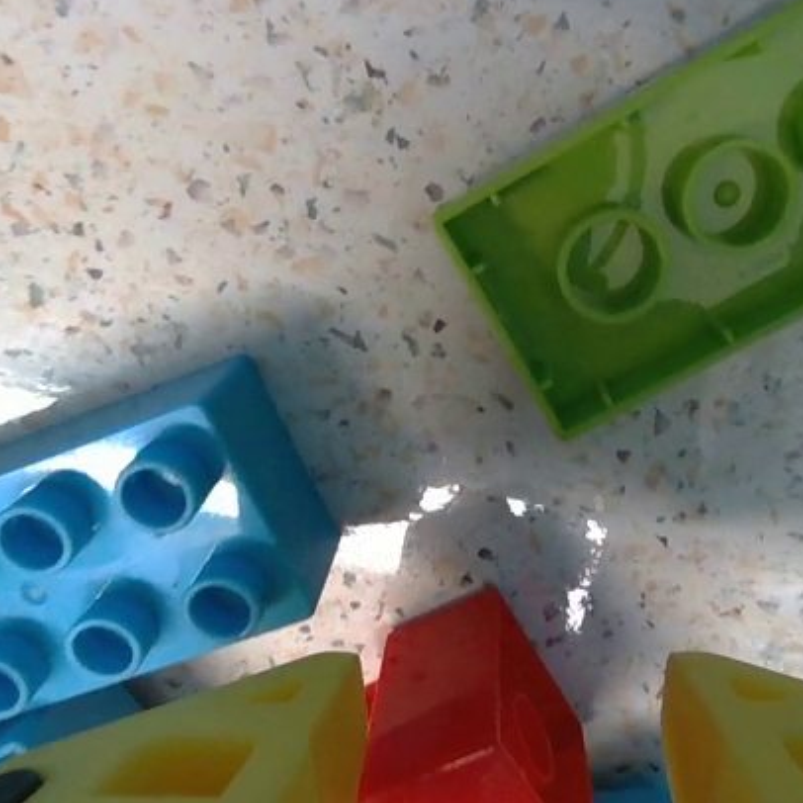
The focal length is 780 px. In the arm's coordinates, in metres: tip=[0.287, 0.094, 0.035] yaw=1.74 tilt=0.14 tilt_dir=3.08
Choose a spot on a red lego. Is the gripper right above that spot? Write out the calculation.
Red lego: at (469, 760)
Where the gripper would land: (509, 639)
Error right in the image ≈ -0.005 m
Error up in the image ≈ -0.006 m
Image right, in the arm's axes = (cos(yaw), sin(yaw)) = (cos(1.74), sin(1.74)) = (-0.168, 0.986)
Image up, in the arm's axes = (-sin(yaw), cos(yaw)) = (-0.986, -0.168)
Move = error right · image right + error up · image up = -0.005 · (-0.168, 0.986) + (-0.006) · (-0.986, -0.168) = (0.007, -0.004) m
Goal = tip + move = (0.287, 0.094) + (0.007, -0.004) = (0.294, 0.090) m
Length of the move = √(0.007² + (-0.004)²) = 0.008 m
Lined up (within 0.02 m)? 0.008 < 0.02, so yes
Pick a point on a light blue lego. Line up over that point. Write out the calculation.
Light blue lego: at (64, 572)
Where the gripper would land: (509, 639)
Error right in the image ≈ -0.055 m
Error up in the image ≈ 0.013 m
Image right, in the arm's axes = (cos(yaw), sin(yaw)) = (cos(1.74), sin(1.74)) = (-0.168, 0.986)
Image up, in the arm's axes = (-sin(yaw), cos(yaw)) = (-0.986, -0.168)
Move = error right · image right + error up · image up = -0.055 · (-0.168, 0.986) + 0.013 · (-0.986, -0.168) = (-0.004, -0.056) m
Goal = tip + move = (0.287, 0.094) + (-0.004, -0.056) = (0.283, 0.038) m
Length of the move = √((-0.004)² + (-0.056)²) = 0.056 m
Already lined up (within 0.02 m)? 0.056 ≥ 0.02, so no
